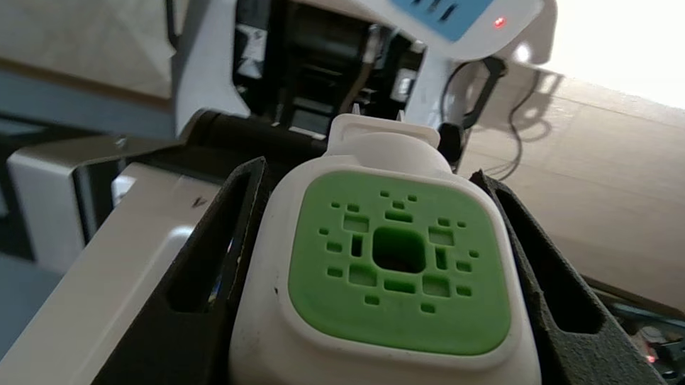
Input: Of the two, pixel (x=459, y=34) and pixel (x=677, y=272), which is closest to the camera?
Output: pixel (x=459, y=34)
Input: How far from the camera would you say pixel (x=512, y=10) is? Roughly is fine.
Output: 18 cm
Input: What's the spatial distance between pixel (x=33, y=343) and pixel (x=674, y=132)? Roughly is fine.
Output: 133 cm
Input: Which is the more distant of pixel (x=33, y=343) and pixel (x=156, y=28)?
Output: pixel (x=156, y=28)
Input: Pixel (x=459, y=34) and pixel (x=677, y=272): distance? Roughly is fine.
Output: 159 cm
Input: please estimate depth for pixel (x=620, y=66)
Roughly is fine.
Output: 23 cm
